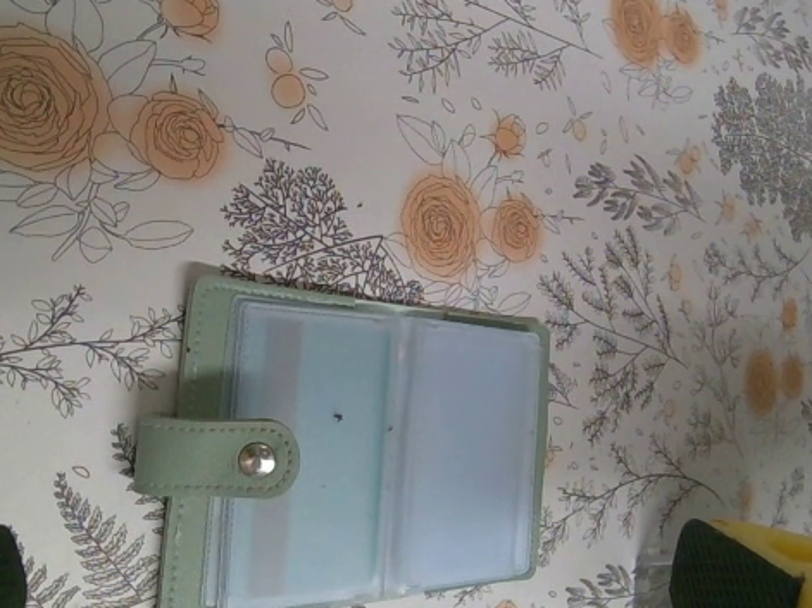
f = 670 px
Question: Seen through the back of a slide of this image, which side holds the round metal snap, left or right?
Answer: right

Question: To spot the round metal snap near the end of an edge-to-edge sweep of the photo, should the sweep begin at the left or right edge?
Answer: right

